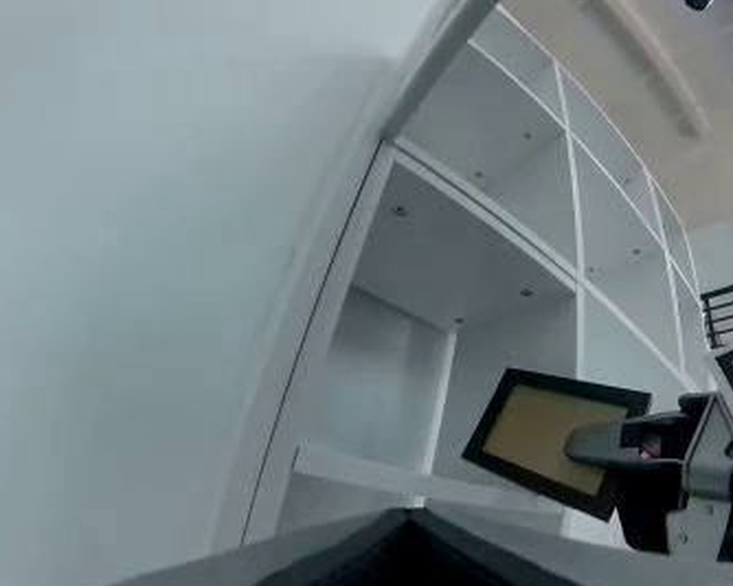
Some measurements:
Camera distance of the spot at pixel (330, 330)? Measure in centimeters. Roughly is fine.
20
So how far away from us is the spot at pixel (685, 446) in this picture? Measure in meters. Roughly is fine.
0.14
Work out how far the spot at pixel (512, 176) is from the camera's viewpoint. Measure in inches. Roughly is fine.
23
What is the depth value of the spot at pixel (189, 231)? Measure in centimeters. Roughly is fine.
42
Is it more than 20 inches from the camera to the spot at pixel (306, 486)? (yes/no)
No.
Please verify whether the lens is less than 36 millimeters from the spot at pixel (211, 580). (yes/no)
No.
